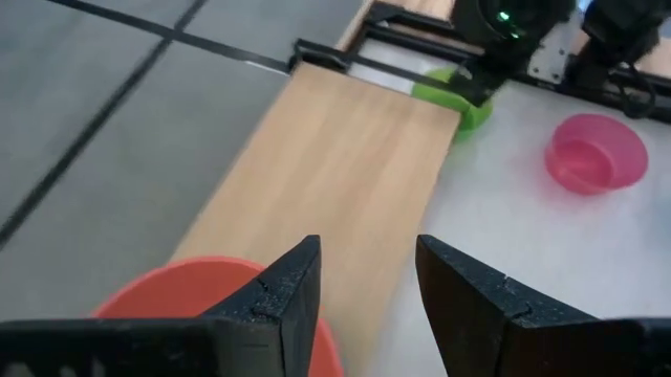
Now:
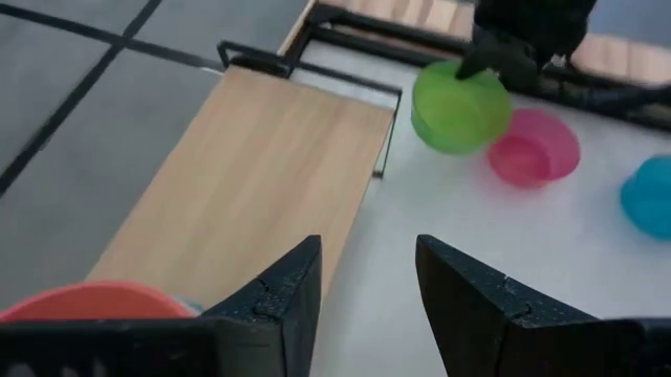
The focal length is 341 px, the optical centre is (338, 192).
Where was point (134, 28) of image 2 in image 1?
[184, 22]
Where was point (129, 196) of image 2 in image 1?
[173, 183]
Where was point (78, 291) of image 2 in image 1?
[197, 264]
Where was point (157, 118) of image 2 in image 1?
[202, 109]
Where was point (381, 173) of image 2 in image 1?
hidden
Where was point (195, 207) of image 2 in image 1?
[269, 195]
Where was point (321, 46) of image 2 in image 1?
[377, 43]
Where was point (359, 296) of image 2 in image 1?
[410, 292]
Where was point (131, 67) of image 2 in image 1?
[182, 59]
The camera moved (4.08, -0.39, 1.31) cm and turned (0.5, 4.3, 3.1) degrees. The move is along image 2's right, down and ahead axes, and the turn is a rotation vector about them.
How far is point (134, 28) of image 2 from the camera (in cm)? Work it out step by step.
Same point in image 1: (184, 22)
Lens distortion: small
Without the rotation = (184, 22) rotated by (-0.5, -4.3, -3.1) degrees = (143, 29)
Disparity in x = 143 − 134 = 9 px, too small to triangulate
Estimated depth ≈ 187.3 cm
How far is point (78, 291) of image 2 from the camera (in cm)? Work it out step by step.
Same point in image 1: (197, 264)
Lens distortion: small
Without the rotation = (197, 264) rotated by (-0.5, -4.3, -3.1) degrees = (170, 278)
Disparity in x = 170 − 78 = 92 px
Pixels from centre = 170 − 338 = -168 px
Depth = (focal length × move right − pixels from centre × move ahead) ÷ disparity = (341 × 4.08 − (-168) × 1.31) ÷ 92 = (1391.28 − (-220.08)) ÷ 92 = 1611.36 ÷ 92 = 17.5 cm
